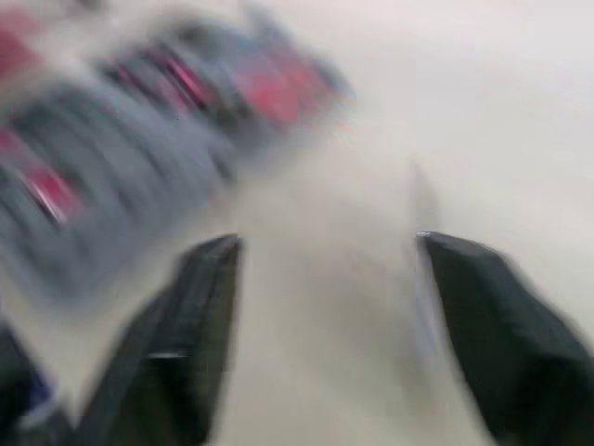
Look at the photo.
the spot at pixel <439, 241> vs the spot at pixel <49, 173> nearer camera: The spot at pixel <439, 241>.
the spot at pixel <45, 206> depth estimate: 22.1 centimeters.
range the spot at pixel <45, 206> to the spot at pixel <195, 271>: 20.3 centimeters.
the spot at pixel <61, 201> distance from viewpoint: 22.2 centimeters.
the spot at pixel <195, 271> camera range: 7.0 centimeters.
closer one (the spot at pixel <67, 216>, the spot at pixel <483, 249>): The spot at pixel <483, 249>.
the spot at pixel <61, 201> → the spot at pixel <483, 249> length: 23.5 centimeters.
